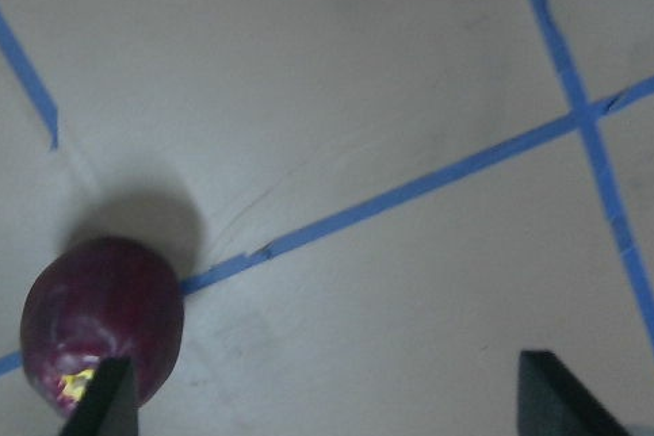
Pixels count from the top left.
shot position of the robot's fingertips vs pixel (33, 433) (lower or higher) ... higher
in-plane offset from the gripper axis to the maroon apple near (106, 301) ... left by 86 mm, down by 25 mm
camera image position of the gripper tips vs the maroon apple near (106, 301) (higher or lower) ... lower
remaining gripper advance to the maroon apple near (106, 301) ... 113 mm
